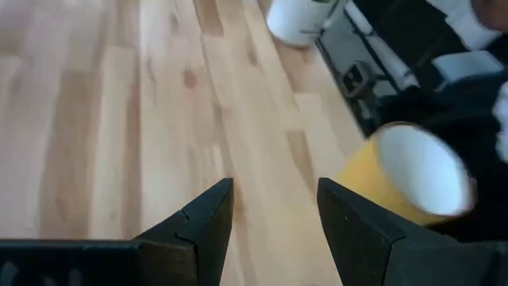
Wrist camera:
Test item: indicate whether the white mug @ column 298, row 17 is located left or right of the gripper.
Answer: Right.
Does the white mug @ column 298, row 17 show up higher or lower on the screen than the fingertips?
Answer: Higher.
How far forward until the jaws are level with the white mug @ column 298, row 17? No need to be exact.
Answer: About 37 centimetres.
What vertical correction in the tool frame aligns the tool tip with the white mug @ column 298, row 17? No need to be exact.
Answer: Up by 11 centimetres.
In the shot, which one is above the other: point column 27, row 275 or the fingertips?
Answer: The fingertips.
